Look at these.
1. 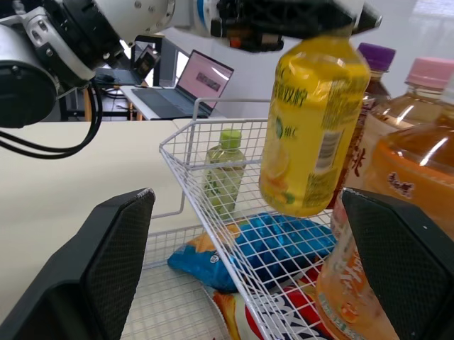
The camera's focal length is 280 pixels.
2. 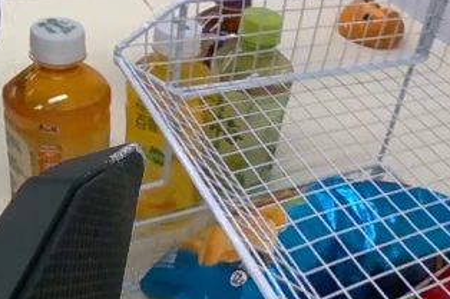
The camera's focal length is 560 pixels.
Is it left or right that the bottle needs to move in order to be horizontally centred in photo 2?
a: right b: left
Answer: a
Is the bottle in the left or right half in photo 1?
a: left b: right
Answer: b
